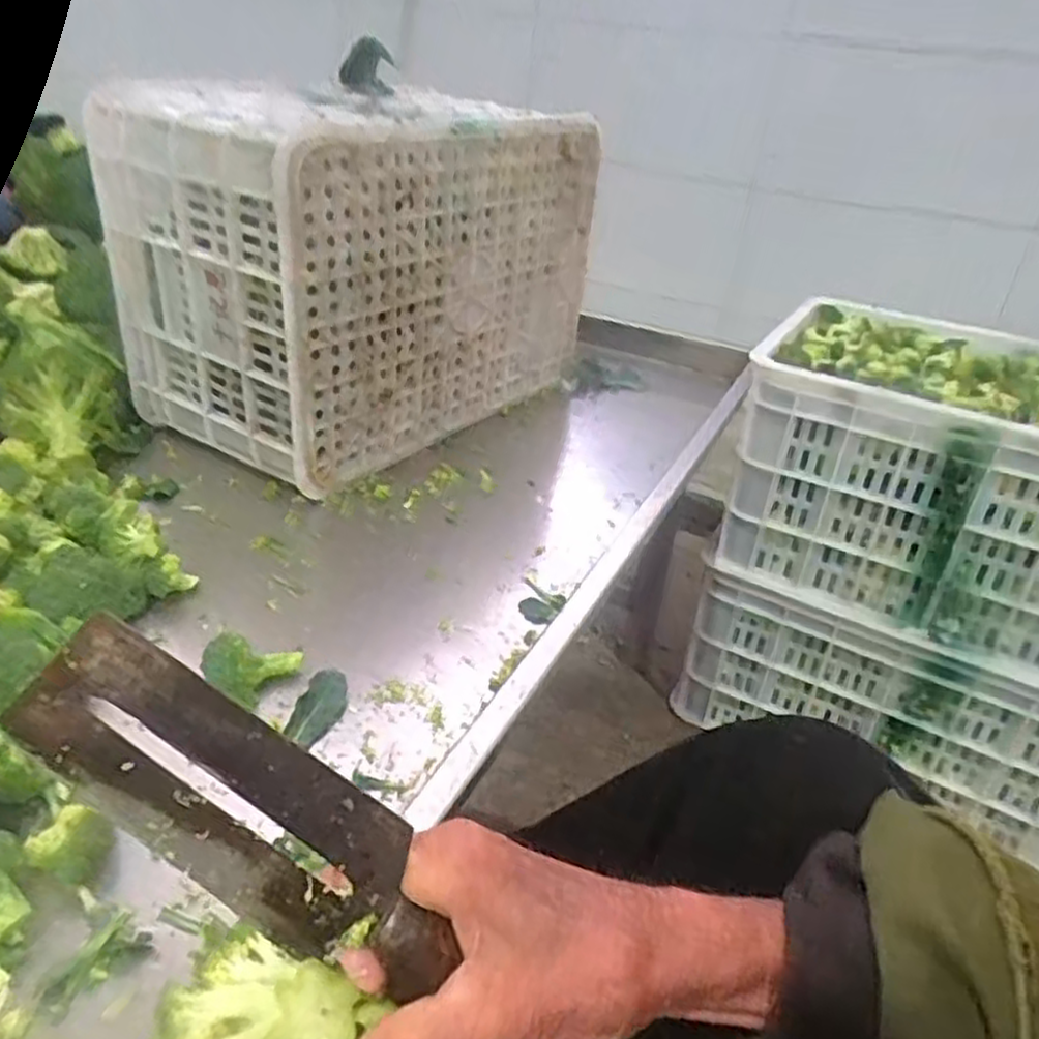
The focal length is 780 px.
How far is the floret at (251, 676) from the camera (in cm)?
56.4
